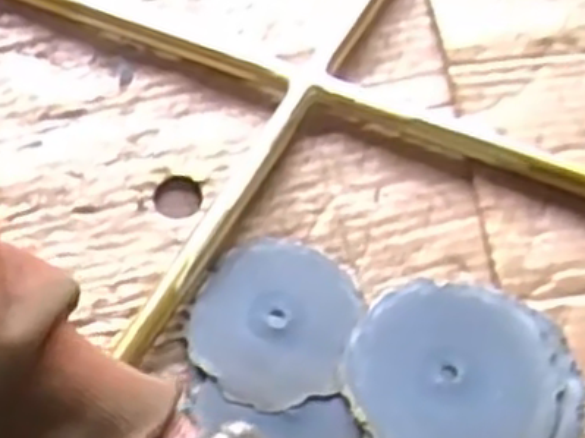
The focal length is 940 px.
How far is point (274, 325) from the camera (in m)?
0.473
